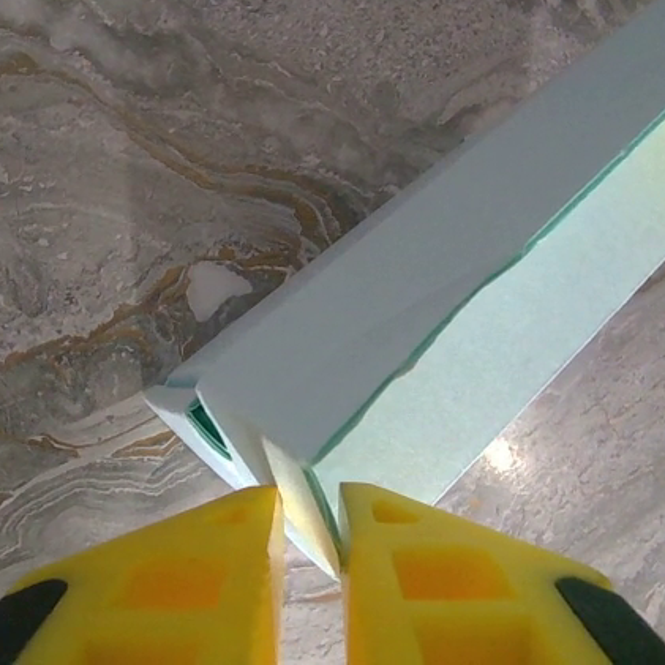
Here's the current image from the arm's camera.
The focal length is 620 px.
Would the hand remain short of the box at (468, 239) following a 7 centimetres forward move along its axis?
no
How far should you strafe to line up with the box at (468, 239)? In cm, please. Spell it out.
right by three centimetres
